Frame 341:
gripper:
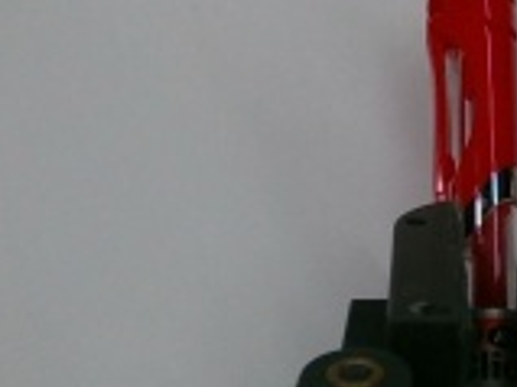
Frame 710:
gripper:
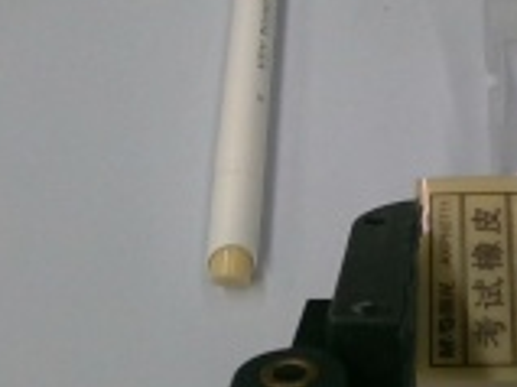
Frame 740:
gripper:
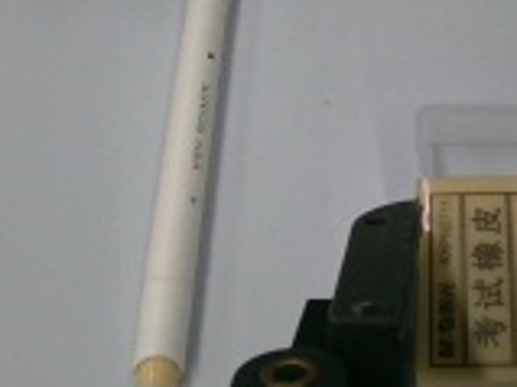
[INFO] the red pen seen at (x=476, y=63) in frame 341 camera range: 96 millimeters.
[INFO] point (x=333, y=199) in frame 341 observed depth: 127 millimeters.
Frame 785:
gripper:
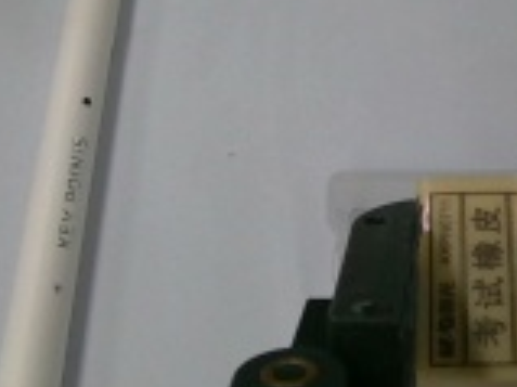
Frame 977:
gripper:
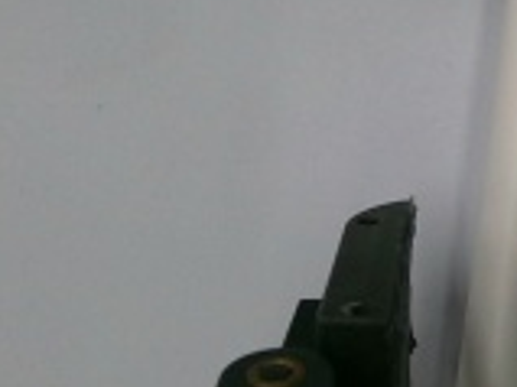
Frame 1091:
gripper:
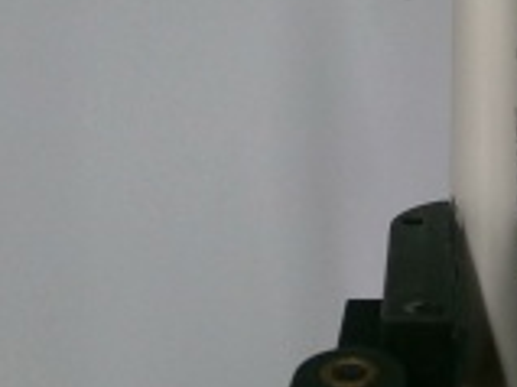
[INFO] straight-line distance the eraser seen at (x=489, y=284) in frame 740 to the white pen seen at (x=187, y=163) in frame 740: 138 millimeters.
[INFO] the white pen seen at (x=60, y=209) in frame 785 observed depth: 181 millimeters.
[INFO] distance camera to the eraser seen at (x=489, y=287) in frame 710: 82 millimeters.
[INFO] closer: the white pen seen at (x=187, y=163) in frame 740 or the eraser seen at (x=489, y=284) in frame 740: The eraser.
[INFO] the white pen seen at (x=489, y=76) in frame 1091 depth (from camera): 91 millimeters.
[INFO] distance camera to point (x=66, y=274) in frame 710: 205 millimeters.
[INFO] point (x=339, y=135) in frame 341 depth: 133 millimeters.
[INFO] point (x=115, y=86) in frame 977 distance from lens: 151 millimeters.
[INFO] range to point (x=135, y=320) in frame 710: 194 millimeters.
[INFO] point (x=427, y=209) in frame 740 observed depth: 89 millimeters.
